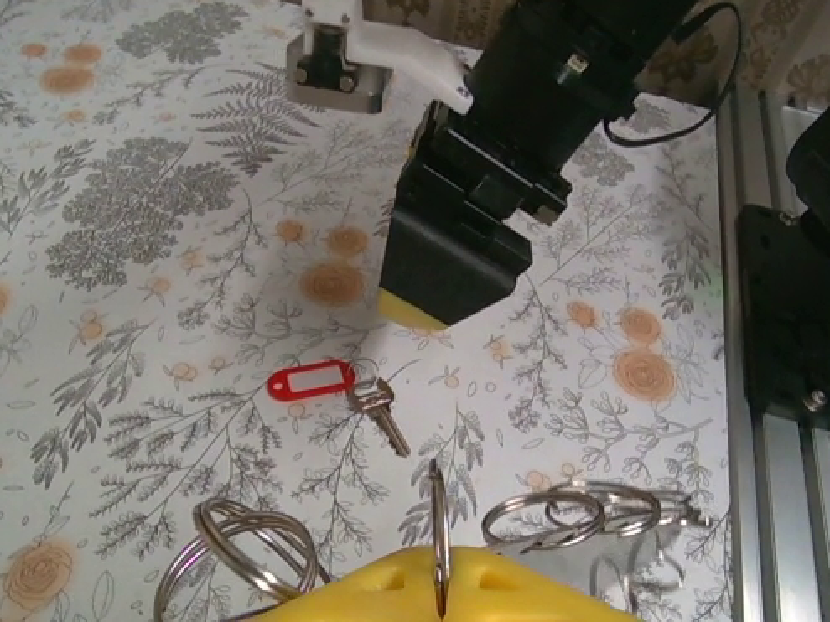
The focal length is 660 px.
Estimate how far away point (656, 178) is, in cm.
53.5
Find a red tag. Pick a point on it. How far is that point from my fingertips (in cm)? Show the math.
Where the fingertips would meet: at (440, 580), depth ~ 9.4 cm
Red tag: at (324, 378), depth ~ 37.0 cm
Ahead = object depth - fingertip depth = 37.0 - 9.4 = 27.6 cm
Right of the fingertips ~ -6.0 cm
Down from the fingertips ~ -1.4 cm
Straight-line distance = sqrt(ahead**2 + right**2 + down**2) = sqrt(27.6**2 + (-6.0)**2 + (-1.4)**2) = 28.3 cm
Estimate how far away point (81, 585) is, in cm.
28.5
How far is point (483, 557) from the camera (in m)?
0.086
